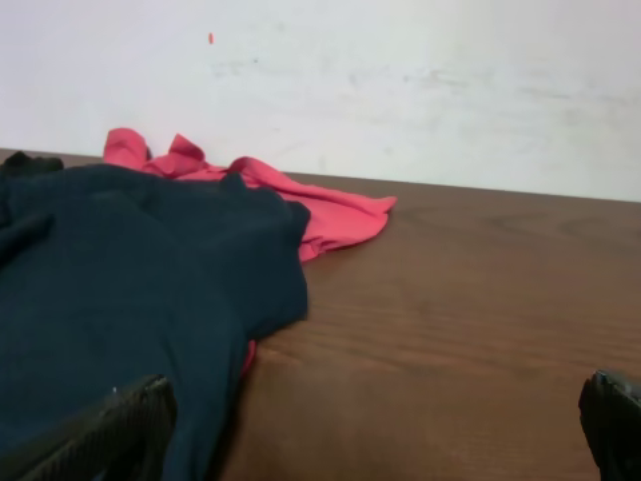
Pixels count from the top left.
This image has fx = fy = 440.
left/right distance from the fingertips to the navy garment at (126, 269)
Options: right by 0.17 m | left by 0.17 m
left by 0.17 m
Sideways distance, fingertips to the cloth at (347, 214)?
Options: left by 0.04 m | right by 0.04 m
left by 0.04 m
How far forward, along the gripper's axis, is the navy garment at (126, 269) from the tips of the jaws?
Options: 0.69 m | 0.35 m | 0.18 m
0.18 m
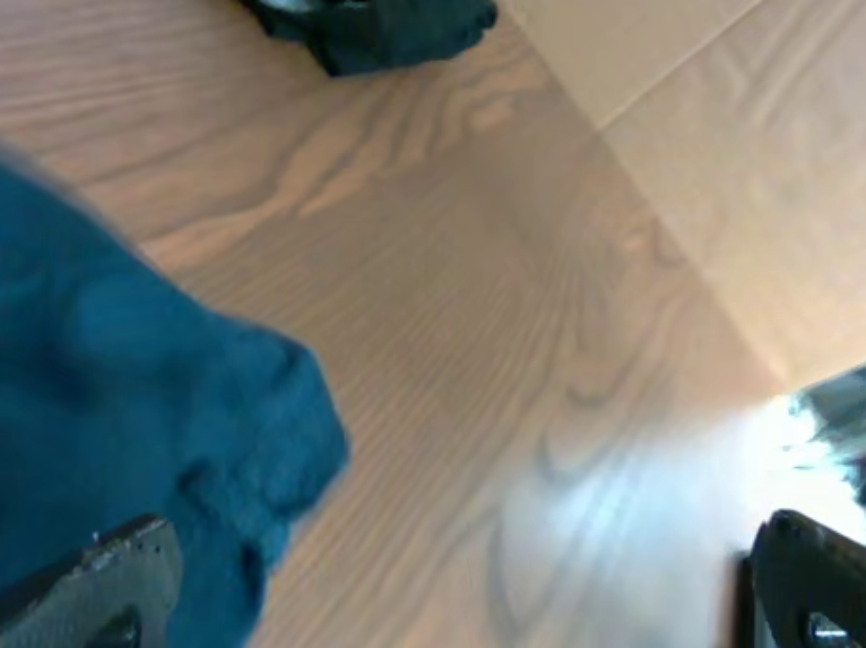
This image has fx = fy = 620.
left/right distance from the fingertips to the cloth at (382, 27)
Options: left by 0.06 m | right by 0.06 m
left by 0.06 m
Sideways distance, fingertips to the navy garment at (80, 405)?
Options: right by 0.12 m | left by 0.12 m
left by 0.12 m
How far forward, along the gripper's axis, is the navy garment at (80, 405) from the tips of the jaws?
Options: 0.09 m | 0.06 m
0.09 m
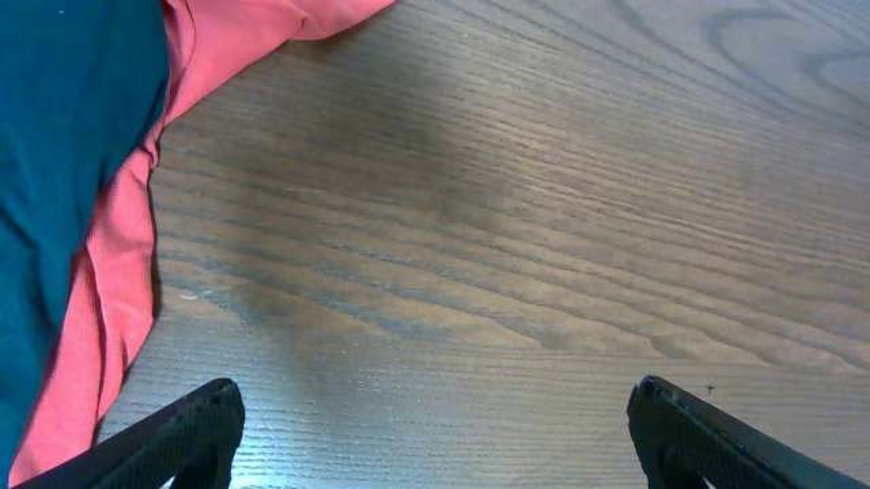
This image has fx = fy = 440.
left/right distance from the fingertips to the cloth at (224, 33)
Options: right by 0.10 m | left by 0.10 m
left by 0.10 m
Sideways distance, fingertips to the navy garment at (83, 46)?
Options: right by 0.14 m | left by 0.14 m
left by 0.14 m
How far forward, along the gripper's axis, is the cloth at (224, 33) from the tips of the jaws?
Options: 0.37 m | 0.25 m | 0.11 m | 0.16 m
0.16 m
